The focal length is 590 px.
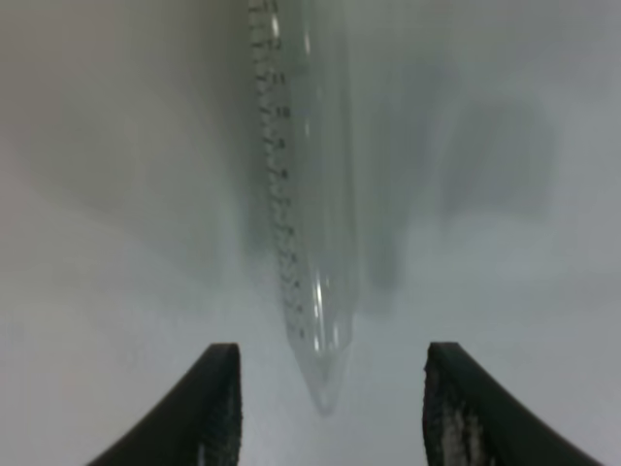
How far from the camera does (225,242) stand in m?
0.147

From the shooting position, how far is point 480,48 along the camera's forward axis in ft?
0.431

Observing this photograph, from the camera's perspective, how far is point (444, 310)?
155mm

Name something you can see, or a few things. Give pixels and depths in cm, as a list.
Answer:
- test tube [310,215]: 14.5 cm

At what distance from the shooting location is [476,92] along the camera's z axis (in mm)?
135

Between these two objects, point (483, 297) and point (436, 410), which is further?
point (483, 297)

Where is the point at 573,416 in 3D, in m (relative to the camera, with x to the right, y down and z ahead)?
(0.073, 0.051, 0.167)

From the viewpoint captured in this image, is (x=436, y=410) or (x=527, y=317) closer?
(x=436, y=410)

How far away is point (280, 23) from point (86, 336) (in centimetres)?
9.3

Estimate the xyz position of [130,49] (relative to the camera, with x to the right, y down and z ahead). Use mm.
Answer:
(-40, -40, 130)

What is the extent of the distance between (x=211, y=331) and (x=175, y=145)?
5.0 centimetres

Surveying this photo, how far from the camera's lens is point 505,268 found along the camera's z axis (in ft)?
0.495

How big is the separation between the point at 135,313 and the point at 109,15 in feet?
0.236

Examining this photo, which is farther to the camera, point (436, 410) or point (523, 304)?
point (523, 304)

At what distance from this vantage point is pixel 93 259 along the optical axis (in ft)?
0.483

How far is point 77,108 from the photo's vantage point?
0.134m

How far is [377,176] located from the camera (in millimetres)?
141

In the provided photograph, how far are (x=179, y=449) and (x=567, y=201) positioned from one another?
0.357ft
